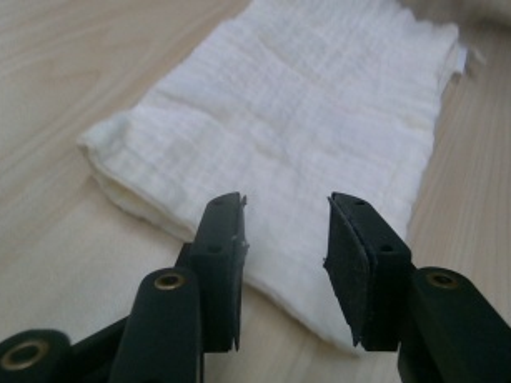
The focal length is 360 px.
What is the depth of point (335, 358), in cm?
14.1
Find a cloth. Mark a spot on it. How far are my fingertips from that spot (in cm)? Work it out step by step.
Where the fingertips would meet: at (282, 224), depth ≈ 11.4 cm
Cloth: at (288, 119), depth ≈ 20.5 cm
Ahead = object depth - fingertip depth = 20.5 - 11.4 = 9.1 cm
Right of the fingertips ≈ 1.2 cm
Down from the fingertips ≈ -5.4 cm
Distance = √(ahead² + right² + down²) = √(9.1² + 1.2² + (-5.4)²) = 10.6 cm
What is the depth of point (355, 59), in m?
0.257
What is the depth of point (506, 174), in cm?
22.8
